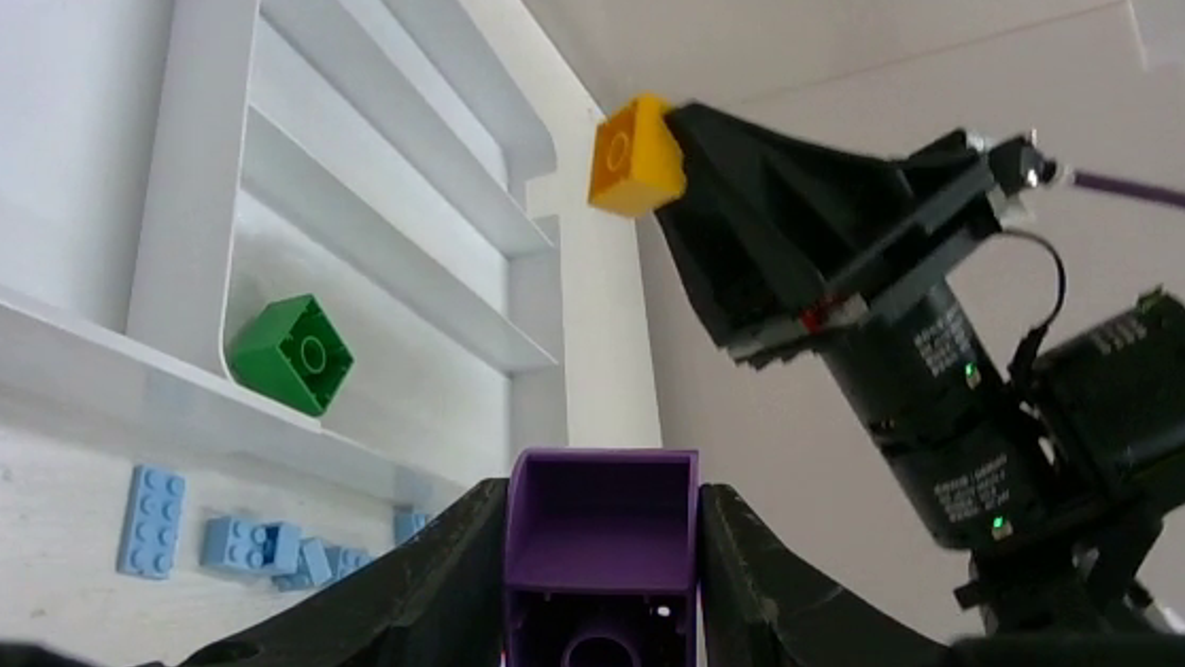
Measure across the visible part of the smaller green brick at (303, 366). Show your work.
Actual span ≈ 3.6 cm
Edges: (256, 319), (333, 396)
Apparent span = √((333 - 256)² + (396 - 319)²) = 109 px
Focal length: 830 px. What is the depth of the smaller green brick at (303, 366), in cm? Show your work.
Distance = focal length · actual span / apparent span = 830 · 3.6 / 109 = 27.4 cm
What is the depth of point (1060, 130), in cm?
79.0
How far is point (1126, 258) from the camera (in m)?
0.760
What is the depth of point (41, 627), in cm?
21.2
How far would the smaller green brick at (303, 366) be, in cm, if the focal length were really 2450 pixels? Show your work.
Distance = focal length · actual span / apparent span = 2450 · 3.6 / 109 = 80.9 cm
